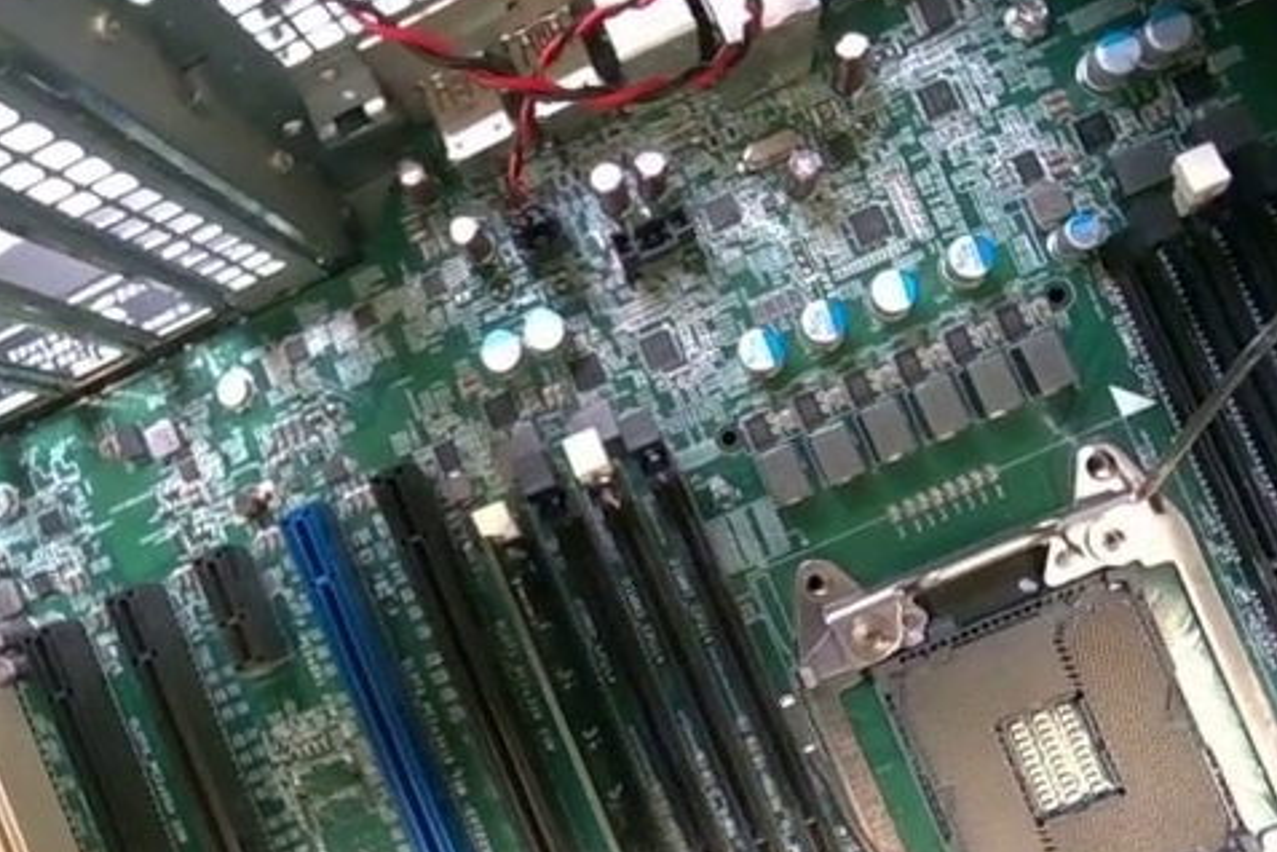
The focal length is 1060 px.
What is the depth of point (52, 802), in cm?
22.2
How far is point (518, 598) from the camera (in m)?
0.184
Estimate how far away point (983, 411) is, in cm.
19.4
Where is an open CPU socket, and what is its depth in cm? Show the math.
Location: (1066, 746)
Edge pixels: (938, 834), (1264, 686)
Span in pixels = sqrt((1264 - 938)^2 + (834 - 686)^2) = 358 px
True span ≈ 6.6 cm
Distance from the camera = focal length * true span / span in pixels = 1060 * 6.6 / 358 = 19.5 cm
